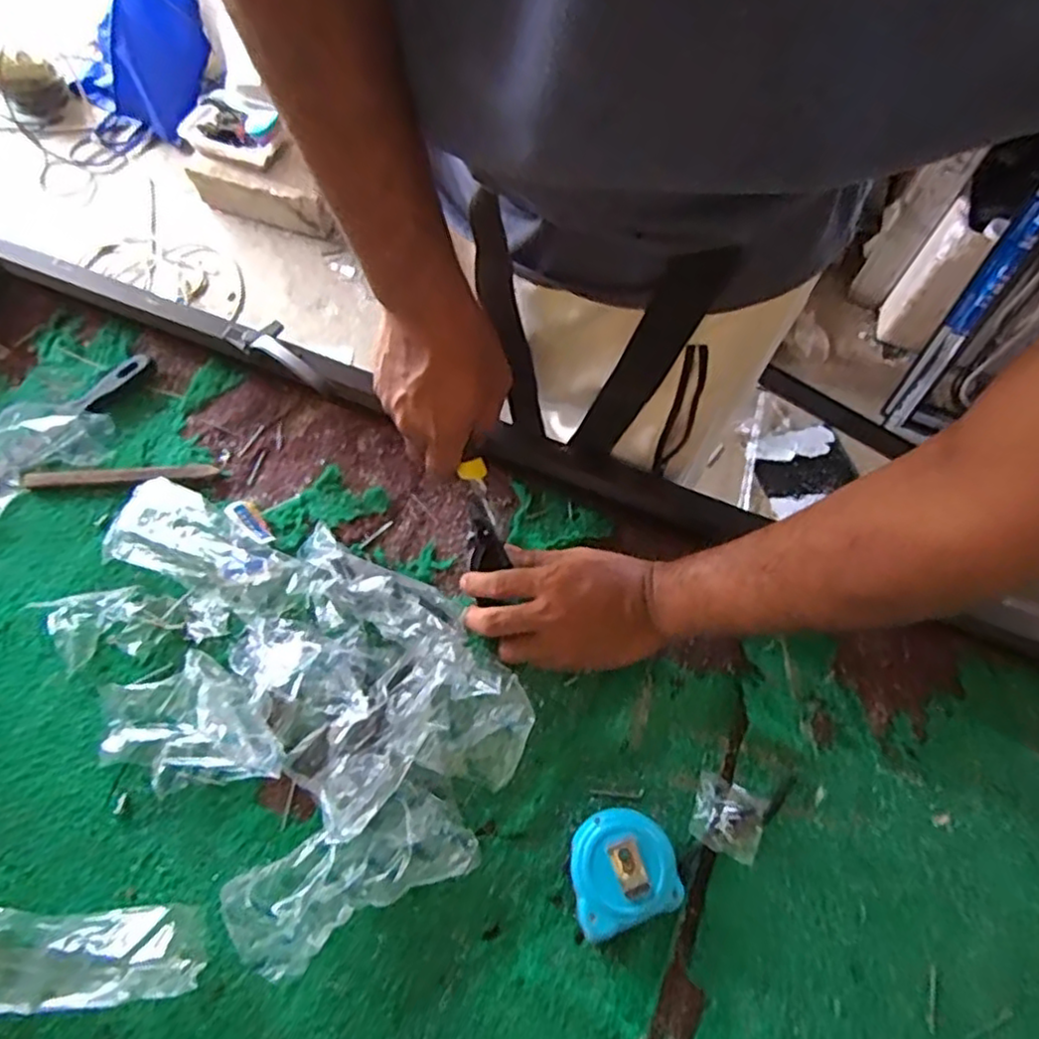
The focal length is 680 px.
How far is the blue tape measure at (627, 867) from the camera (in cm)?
44.3
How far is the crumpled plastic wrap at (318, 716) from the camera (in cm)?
49.2
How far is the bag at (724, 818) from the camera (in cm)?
46.7
